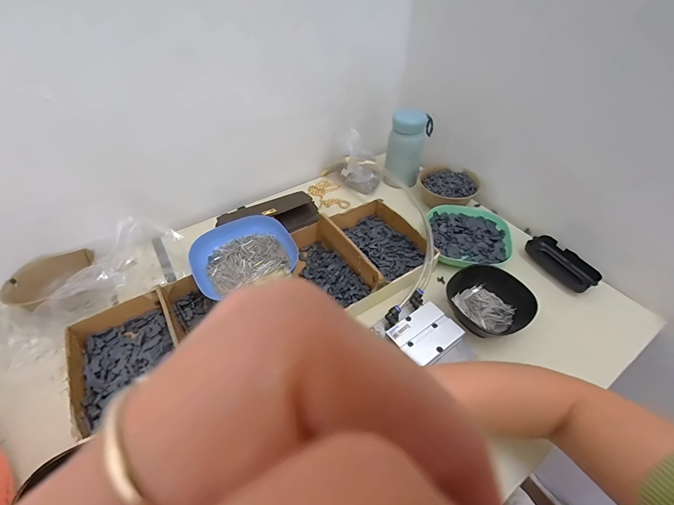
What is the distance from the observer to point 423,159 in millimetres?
755

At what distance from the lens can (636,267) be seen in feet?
1.399

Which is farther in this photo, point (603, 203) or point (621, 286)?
point (621, 286)

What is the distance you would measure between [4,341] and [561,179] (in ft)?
2.449

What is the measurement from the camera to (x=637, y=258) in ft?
1.356

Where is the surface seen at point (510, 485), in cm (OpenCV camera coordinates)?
(18.5, 24.9, 35.1)

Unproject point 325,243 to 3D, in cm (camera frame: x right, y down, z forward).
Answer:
(-2.0, -1.6, 57.4)

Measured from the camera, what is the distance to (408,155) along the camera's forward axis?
0.654m

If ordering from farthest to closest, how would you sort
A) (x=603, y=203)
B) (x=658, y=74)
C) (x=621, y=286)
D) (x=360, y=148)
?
(x=360, y=148) > (x=621, y=286) > (x=603, y=203) > (x=658, y=74)

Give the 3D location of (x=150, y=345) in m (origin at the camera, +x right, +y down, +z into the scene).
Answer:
(-0.249, 0.124, 0.440)

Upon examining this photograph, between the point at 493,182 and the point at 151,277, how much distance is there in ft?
1.973

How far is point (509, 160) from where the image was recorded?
1.621ft

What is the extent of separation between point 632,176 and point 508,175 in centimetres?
21.4

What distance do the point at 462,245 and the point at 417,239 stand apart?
0.286ft

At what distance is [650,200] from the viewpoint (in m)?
0.326

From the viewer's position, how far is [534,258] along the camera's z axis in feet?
1.793

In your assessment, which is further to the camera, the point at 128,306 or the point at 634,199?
the point at 128,306

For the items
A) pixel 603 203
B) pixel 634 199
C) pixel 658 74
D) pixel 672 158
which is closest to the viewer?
pixel 658 74

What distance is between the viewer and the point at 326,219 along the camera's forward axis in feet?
1.726

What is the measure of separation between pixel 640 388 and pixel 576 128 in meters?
0.457

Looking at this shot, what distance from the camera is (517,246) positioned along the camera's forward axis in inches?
22.33

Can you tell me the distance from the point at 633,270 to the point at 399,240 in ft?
1.040

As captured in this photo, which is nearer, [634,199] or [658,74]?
[658,74]
